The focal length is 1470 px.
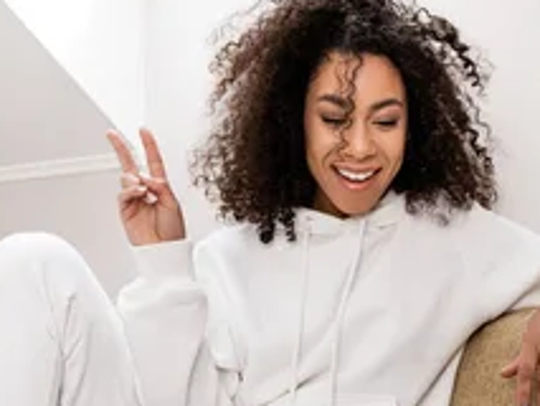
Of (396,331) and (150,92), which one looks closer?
(396,331)

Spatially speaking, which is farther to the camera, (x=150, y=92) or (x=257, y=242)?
(x=150, y=92)

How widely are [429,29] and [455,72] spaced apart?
310mm

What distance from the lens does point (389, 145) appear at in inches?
73.1

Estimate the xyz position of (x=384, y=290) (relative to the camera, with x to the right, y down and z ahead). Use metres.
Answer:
(0.14, 0.11, 1.79)

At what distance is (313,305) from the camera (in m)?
1.81

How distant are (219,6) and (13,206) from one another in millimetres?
603

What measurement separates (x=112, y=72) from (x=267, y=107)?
30.8 inches

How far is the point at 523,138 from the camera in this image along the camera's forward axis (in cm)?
229

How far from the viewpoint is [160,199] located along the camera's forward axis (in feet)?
5.66

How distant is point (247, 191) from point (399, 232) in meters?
0.22

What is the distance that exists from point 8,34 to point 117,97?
26 cm

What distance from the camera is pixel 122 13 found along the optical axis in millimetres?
2772

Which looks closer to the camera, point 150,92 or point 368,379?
point 368,379

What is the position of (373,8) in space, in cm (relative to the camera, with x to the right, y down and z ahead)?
(14, -27, 202)

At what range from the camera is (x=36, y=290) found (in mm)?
1620

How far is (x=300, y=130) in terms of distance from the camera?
2.00m

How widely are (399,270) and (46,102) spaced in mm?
1101

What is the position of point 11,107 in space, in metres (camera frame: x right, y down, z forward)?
(-0.49, -0.18, 2.76)

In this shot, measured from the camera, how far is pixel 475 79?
210cm

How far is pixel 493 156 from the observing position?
230 cm
